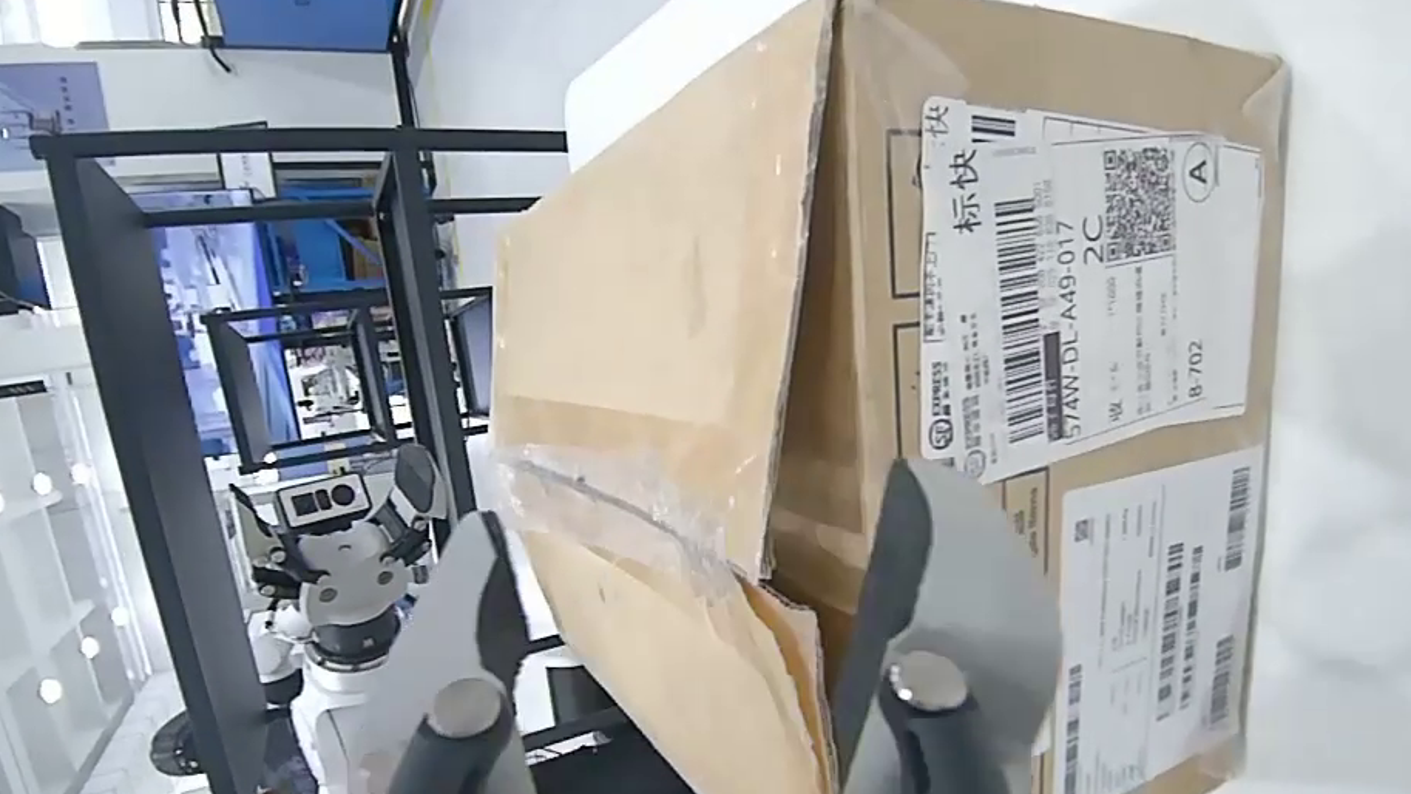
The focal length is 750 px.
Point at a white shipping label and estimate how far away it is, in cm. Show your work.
Position in the image: (1090, 283)
Opposite edges: (1092, 121), (1092, 450)
Apparent size = 450 - 121 = 329 px
True size: about 8.3 cm
Depth = focal length * true size / apparent size = 750 * 8.3 / 329 = 18.9 cm
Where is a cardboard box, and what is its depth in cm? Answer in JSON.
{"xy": [670, 283], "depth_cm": 20.7}
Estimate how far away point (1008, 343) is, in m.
0.177
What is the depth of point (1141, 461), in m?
0.206
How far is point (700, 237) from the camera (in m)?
0.188
